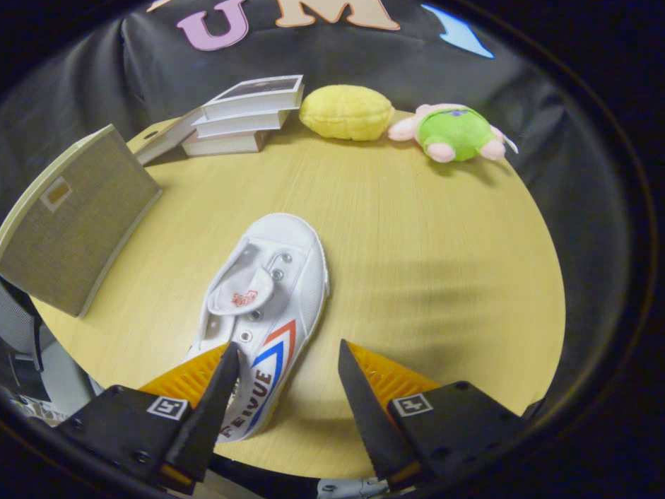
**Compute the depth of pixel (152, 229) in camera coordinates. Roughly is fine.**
27 centimetres

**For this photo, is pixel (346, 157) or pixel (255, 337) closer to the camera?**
pixel (255, 337)

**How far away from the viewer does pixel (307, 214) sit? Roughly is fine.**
27 centimetres

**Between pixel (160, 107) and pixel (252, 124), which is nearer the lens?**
pixel (252, 124)

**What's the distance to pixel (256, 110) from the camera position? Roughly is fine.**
31 centimetres

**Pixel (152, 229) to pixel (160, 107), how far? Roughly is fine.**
90 centimetres

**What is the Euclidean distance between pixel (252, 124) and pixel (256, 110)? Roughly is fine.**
3 centimetres

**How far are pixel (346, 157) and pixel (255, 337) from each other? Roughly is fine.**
31 centimetres

